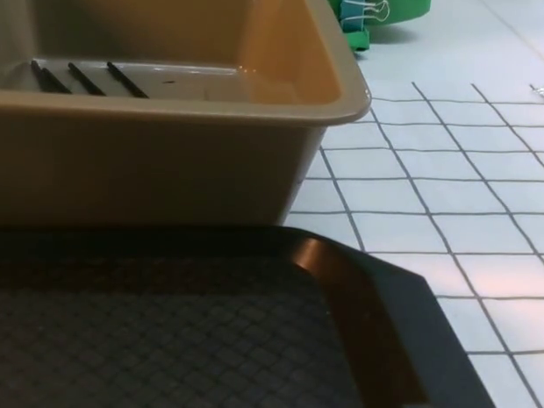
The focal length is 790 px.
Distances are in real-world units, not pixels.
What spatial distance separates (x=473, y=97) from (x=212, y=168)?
0.305 metres

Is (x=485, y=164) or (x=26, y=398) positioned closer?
(x=26, y=398)

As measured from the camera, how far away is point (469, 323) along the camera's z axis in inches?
15.50

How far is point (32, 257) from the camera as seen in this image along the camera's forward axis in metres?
0.387

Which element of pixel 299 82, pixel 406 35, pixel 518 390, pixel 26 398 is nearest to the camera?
pixel 26 398

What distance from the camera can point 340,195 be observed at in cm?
48.3

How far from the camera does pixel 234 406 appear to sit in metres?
0.319

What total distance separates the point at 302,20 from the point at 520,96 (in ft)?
0.710

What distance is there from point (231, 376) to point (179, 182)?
0.105m

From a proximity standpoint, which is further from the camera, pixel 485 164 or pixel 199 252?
pixel 485 164

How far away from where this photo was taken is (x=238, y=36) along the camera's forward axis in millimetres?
618

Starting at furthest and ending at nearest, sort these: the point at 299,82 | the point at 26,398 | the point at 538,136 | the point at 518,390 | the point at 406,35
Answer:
the point at 406,35
the point at 538,136
the point at 299,82
the point at 518,390
the point at 26,398

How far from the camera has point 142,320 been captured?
358 millimetres

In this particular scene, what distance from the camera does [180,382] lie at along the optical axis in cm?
32.7

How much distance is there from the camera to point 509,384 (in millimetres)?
360

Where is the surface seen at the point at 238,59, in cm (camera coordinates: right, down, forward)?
(-2.7, -11.2, 62.7)

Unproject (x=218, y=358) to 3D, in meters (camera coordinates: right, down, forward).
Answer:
(-0.023, 0.067, 0.343)

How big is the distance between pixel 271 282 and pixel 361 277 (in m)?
0.048

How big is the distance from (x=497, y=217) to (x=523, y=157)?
85 millimetres

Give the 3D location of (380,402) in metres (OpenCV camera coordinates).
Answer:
(0.044, 0.080, 0.321)

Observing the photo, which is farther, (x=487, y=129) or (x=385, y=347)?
(x=487, y=129)

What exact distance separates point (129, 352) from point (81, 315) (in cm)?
3.3

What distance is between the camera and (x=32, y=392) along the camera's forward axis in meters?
0.313
